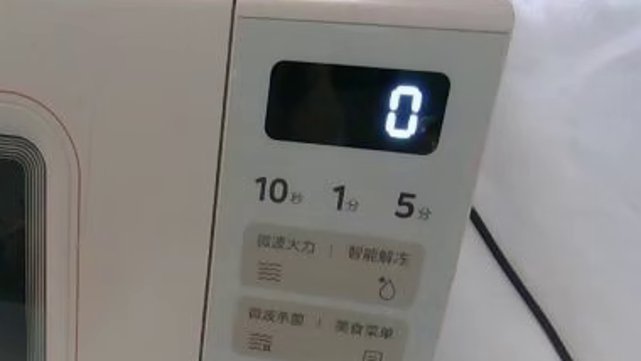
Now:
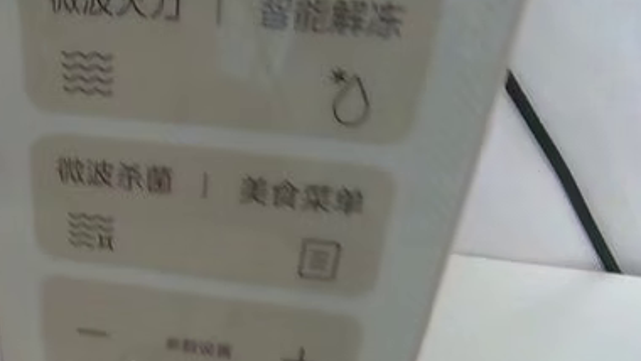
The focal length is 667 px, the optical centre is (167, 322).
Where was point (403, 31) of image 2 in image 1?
[409, 263]
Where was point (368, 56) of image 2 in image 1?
[394, 272]
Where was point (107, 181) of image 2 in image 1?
[271, 318]
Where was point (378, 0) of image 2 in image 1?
[399, 251]
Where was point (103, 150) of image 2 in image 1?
[272, 305]
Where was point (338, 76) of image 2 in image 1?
[381, 279]
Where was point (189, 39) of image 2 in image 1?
[317, 261]
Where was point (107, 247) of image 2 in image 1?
[267, 350]
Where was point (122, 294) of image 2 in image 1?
out of view
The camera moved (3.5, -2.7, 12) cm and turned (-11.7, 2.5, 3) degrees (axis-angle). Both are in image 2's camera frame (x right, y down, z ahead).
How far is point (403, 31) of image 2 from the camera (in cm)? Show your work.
Match in image 1: (409, 263)
Lens distortion: small
With the camera's turn undone = (409, 263) rotated by (11.7, -2.5, -3) degrees = (379, 111)
Disparity in y = 111 − 31 = 80 px
Pixels from centre = 111 − 322 = -211 px
Depth = (focal length × move down − pixels from centre × move ahead) / disparity = (667 × (-2.7) − (-211) × 12) / 80 = (-1800.9 − (-2532)) / 80 = 731.1 / 80 = 9.1 cm
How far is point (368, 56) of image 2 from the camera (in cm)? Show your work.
Match in image 1: (394, 272)
Lens distortion: small
With the camera's turn undone = (394, 272) rotated by (11.7, -2.5, -3) degrees = (363, 121)
Disparity in y = 121 − 56 = 65 px
Pixels from centre = 121 − 322 = -201 px
Depth = (focal length × move down − pixels from centre × move ahead) / disparity = (667 × (-2.7) − (-201) × 12) / 65 = (-1800.9 − (-2412)) / 65 = 611.1 / 65 = 9.4 cm
